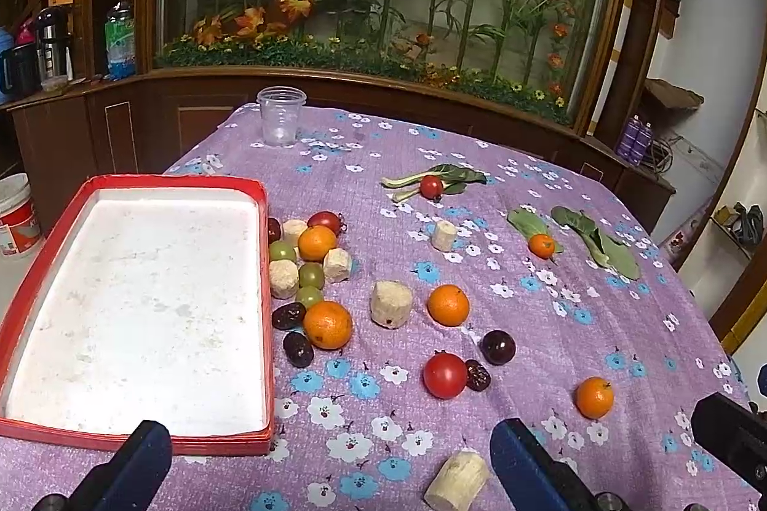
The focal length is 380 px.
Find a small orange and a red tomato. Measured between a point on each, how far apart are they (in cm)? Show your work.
Small orange: at (593, 396), depth ≈ 25.0 cm
Red tomato: at (446, 374), depth ≈ 25.2 cm
Gap in the image plane ≈ 13.7 cm
Depth gap = 25.2 - 25.0 = 0.2 cm
Straight-line distance = √(gap in the image plane² + depth gap²) = √(13.7² + 0.2²) = 13.7 cm
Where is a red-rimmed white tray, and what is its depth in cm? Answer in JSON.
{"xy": [138, 312], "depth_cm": 27.4}
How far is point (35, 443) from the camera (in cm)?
18.3
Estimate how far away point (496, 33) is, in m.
1.083
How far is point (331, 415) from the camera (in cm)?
24.6
